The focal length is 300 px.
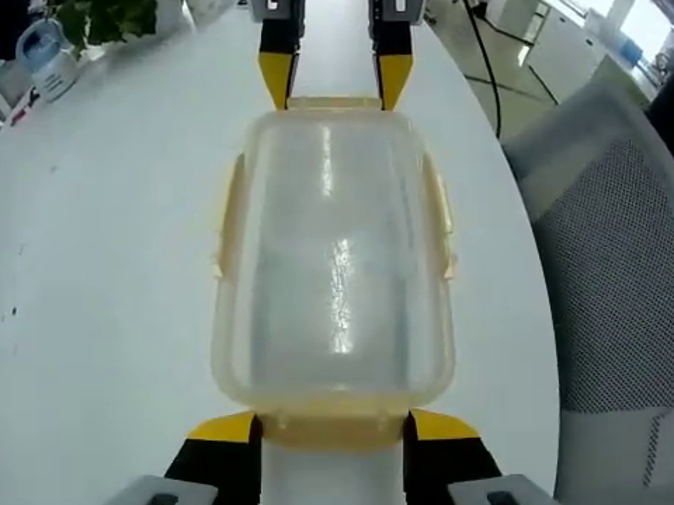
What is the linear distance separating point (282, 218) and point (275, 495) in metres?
0.205

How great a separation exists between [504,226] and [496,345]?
0.382ft

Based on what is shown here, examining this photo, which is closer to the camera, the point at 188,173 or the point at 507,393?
the point at 507,393

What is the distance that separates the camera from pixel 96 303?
8.17 inches

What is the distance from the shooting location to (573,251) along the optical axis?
23.6 centimetres

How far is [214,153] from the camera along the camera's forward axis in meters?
0.277

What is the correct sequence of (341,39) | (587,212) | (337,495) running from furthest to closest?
(341,39)
(587,212)
(337,495)

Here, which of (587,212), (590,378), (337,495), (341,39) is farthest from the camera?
(341,39)

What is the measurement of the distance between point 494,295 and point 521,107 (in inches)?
85.72

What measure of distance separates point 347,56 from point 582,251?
0.392m

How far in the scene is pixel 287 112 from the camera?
0.608 ft

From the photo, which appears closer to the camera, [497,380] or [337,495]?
[337,495]

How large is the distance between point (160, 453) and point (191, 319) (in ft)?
0.379

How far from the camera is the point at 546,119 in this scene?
0.820ft

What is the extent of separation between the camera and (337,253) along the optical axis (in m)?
0.206

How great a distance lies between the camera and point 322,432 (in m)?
0.111

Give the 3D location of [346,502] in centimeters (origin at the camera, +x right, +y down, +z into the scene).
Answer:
(0.5, 17.6, 15.5)

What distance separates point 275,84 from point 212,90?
9.06 inches

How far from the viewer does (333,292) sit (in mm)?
194

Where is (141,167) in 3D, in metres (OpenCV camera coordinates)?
(-0.219, -0.099, 0.271)

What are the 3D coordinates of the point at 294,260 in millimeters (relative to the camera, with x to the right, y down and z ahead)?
(-29, 5, 202)

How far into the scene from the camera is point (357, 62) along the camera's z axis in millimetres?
360
